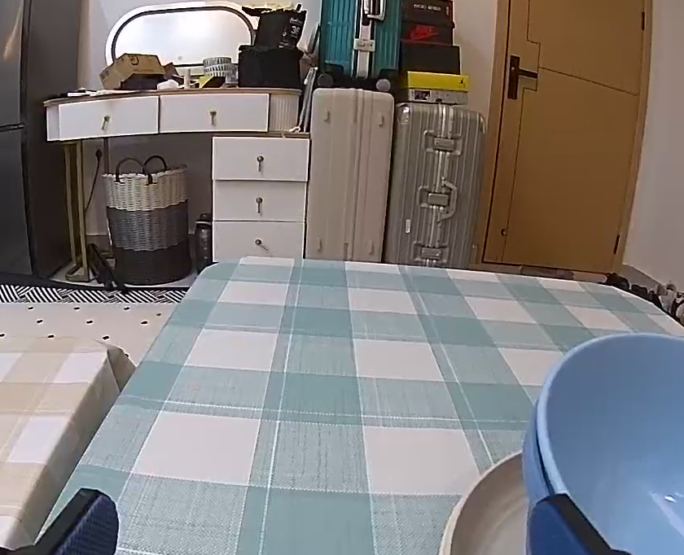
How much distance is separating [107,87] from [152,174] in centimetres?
50.4

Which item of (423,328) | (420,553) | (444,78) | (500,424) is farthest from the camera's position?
(444,78)

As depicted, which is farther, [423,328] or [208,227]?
[208,227]

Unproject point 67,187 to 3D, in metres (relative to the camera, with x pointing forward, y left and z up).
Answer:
(2.337, 1.438, 0.520)

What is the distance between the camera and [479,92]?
252.9cm

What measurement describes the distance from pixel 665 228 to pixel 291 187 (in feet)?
7.429

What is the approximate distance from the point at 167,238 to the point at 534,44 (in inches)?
87.77

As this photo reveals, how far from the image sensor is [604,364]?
233 millimetres

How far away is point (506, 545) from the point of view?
0.867 ft

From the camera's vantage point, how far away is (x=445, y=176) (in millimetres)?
2170

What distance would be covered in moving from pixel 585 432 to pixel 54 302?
2.310 metres

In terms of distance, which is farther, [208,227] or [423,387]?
[208,227]

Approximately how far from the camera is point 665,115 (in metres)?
2.474

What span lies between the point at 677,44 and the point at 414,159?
74.33 inches

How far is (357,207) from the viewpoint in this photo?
215.7cm

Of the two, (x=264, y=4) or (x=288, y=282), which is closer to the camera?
(x=288, y=282)

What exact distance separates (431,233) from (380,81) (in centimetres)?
73.9

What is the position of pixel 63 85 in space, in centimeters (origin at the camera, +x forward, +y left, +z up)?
(219.9, 142.8, 106.2)

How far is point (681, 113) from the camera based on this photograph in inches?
91.51

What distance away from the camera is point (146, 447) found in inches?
15.00

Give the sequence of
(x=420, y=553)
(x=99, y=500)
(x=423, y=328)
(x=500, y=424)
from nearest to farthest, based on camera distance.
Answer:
1. (x=99, y=500)
2. (x=420, y=553)
3. (x=500, y=424)
4. (x=423, y=328)

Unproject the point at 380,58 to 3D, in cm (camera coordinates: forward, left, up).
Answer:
(214.9, -18.2, 101.5)

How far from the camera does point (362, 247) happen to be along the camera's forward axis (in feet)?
7.268
